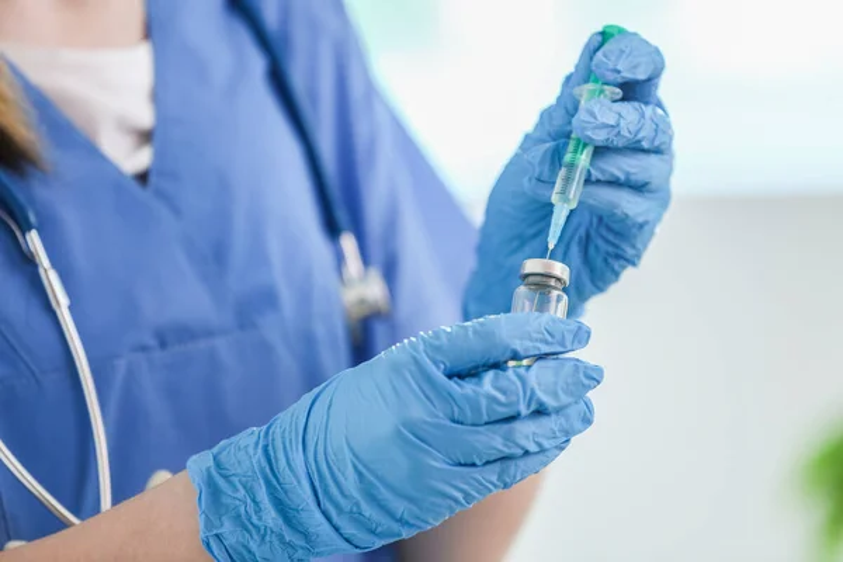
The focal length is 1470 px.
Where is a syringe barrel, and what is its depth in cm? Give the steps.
Position in the image: (572, 173)
Opposite edges: (564, 203), (582, 141)
Apparent span = sqrt((582 - 564)^2 + (203 - 141)^2) = 65 px
Physical span: about 2.8 cm
Depth = focal length * physical span / apparent span = 1470 * 2.8 / 65 = 63.3 cm
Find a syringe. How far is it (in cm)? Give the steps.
Position in the image: (576, 152)
Opposite edges: (548, 256), (616, 25)
Apparent span = sqrt((616 - 548)^2 + (256 - 25)^2) = 241 px
Physical span: about 10.5 cm
Depth = focal length * physical span / apparent span = 1470 * 10.5 / 241 = 64.0 cm
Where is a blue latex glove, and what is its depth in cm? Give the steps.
Position in the image: (606, 186)
Opposite edges: (499, 312), (656, 48)
Apparent span = sqrt((656 - 499)^2 + (312 - 48)^2) = 307 px
Physical span: about 14.1 cm
Depth = focal length * physical span / apparent span = 1470 * 14.1 / 307 = 67.5 cm
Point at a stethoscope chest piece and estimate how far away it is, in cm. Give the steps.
Position in the image: (361, 287)
Opposite edges: (349, 232), (358, 342)
Apparent span = sqrt((358 - 349)^2 + (342 - 232)^2) = 110 px
Physical span: about 5.8 cm
Depth = focal length * physical span / apparent span = 1470 * 5.8 / 110 = 77.5 cm
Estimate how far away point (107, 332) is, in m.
0.669
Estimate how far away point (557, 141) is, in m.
0.670
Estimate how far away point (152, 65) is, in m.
0.745
